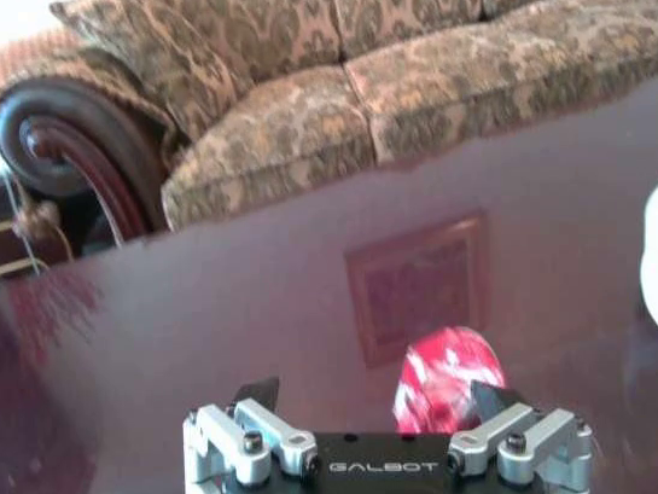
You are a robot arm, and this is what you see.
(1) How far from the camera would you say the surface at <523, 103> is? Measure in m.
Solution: 0.94 m
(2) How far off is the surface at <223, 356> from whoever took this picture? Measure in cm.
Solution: 37 cm
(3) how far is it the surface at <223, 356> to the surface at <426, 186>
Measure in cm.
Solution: 30 cm
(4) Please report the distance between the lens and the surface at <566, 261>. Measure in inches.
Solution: 14 in
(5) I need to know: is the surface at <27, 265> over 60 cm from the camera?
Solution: yes
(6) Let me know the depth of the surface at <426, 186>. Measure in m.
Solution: 0.51 m
